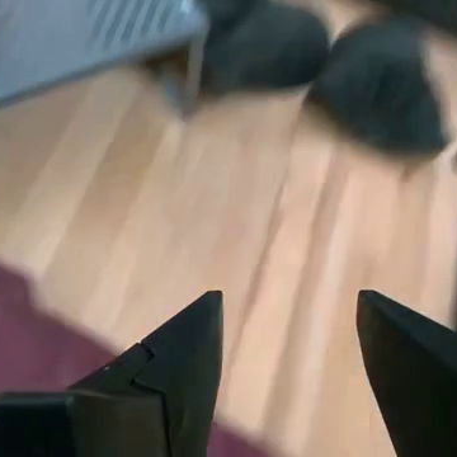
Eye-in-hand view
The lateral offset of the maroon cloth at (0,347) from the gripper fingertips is 0.194 m left.
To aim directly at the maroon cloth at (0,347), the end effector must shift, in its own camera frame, down.
